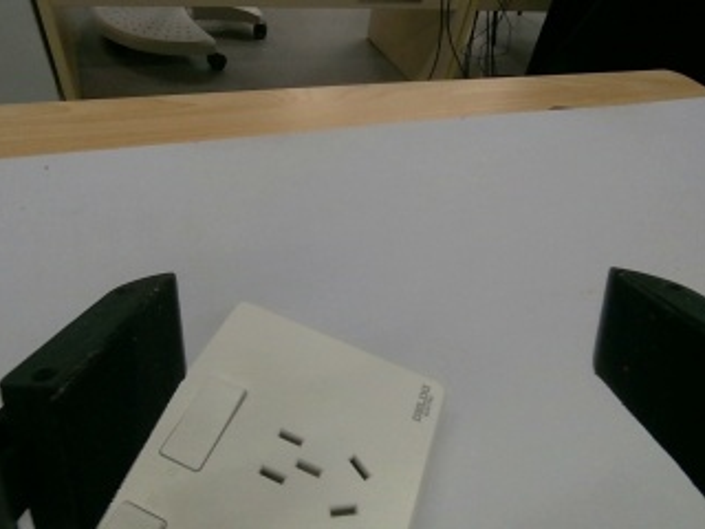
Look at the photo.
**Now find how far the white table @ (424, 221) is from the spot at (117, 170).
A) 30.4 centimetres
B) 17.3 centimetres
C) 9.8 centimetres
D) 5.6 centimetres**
B)

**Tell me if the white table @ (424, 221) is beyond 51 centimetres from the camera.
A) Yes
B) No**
B)

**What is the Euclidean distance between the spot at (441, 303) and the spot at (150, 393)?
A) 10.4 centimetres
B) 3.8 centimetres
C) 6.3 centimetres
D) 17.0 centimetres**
D)

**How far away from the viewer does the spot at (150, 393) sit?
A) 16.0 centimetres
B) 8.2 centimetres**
B)

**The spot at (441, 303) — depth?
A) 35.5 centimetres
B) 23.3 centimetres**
B)

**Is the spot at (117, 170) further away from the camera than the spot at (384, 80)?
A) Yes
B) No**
B)

